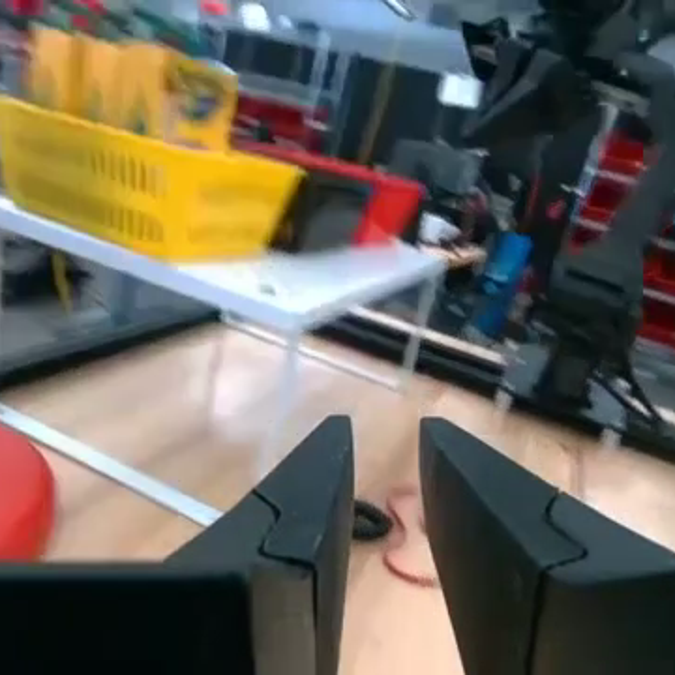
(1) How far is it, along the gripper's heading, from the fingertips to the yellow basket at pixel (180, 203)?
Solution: 21 centimetres along the approach axis.
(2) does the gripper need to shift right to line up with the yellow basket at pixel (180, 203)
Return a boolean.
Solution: False
